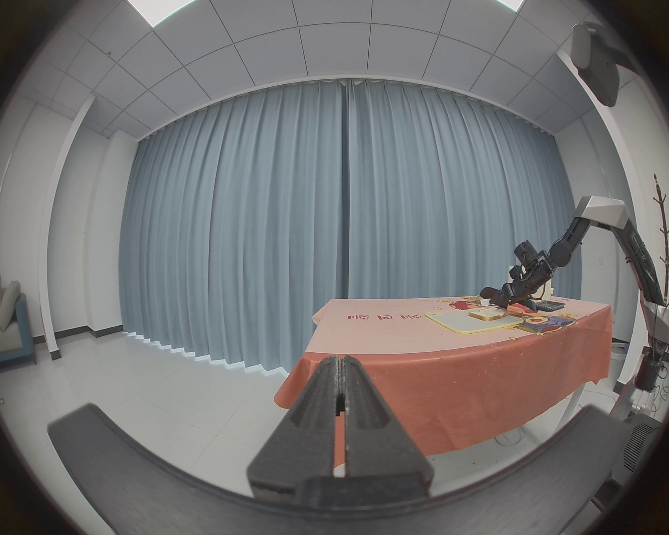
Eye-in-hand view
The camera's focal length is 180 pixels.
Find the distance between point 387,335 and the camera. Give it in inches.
About 15.4 inches.

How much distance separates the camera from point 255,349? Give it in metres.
About 1.471 metres.

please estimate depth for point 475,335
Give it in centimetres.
About 33.4 centimetres.

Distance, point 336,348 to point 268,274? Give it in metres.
About 1.219 metres.

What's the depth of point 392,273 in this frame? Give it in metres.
About 1.348 metres.

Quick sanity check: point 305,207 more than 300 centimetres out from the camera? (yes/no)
No.

